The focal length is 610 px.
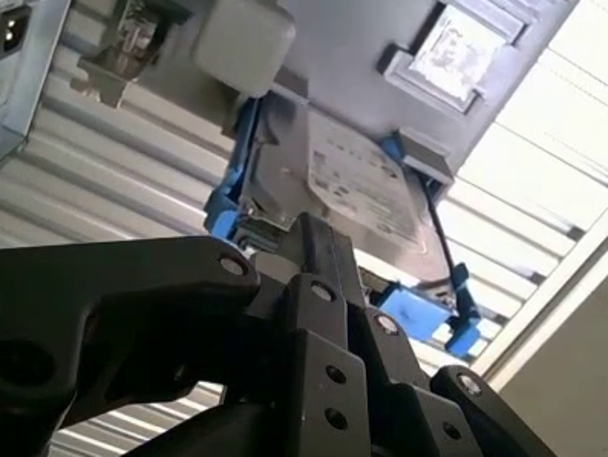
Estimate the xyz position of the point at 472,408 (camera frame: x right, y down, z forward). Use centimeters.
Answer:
(3.0, 3.2, 10.6)

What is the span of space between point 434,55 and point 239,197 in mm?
159

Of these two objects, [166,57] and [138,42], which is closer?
[138,42]

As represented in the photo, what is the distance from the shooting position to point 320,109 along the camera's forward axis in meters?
0.349

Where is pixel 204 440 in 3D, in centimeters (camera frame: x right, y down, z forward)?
(-1.3, 2.7, 7.6)

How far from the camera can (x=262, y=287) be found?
11.9 centimetres

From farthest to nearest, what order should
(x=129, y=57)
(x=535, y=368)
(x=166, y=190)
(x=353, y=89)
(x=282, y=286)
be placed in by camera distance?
(x=535, y=368), (x=166, y=190), (x=353, y=89), (x=129, y=57), (x=282, y=286)

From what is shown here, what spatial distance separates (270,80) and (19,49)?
0.585 feet

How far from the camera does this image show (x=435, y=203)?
1.095 feet

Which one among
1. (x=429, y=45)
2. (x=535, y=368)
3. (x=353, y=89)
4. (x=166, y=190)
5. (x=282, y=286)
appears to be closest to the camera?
(x=282, y=286)

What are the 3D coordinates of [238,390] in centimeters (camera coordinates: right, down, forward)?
(-1.2, 2.9, 10.7)

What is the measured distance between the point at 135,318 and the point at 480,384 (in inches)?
2.67

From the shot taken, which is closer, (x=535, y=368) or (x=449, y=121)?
(x=449, y=121)

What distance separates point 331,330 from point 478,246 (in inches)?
12.48

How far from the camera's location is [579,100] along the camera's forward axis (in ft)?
1.174

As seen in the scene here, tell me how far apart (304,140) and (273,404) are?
0.709 ft

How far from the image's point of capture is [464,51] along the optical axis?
326 millimetres

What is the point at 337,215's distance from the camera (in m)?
0.250

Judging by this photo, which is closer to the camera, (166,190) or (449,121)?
(449,121)

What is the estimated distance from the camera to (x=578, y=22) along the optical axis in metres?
0.337

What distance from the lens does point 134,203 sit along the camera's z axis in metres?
0.388

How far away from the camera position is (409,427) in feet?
0.298

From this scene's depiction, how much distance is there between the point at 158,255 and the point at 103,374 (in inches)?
0.83
